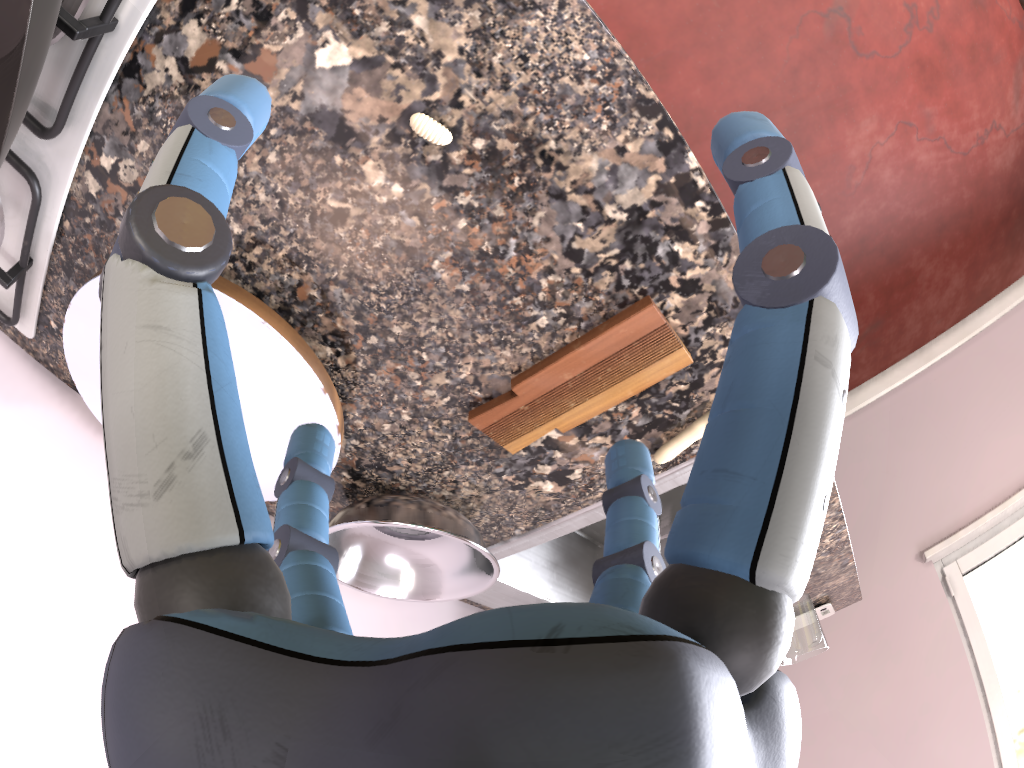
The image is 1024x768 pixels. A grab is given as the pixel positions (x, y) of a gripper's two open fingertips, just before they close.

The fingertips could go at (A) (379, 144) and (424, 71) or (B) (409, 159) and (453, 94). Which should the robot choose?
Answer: B

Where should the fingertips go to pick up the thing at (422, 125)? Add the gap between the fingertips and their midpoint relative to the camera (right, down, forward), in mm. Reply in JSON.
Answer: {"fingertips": [[416, 149], [447, 105]], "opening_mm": 34, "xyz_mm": [-48, -153, 257]}

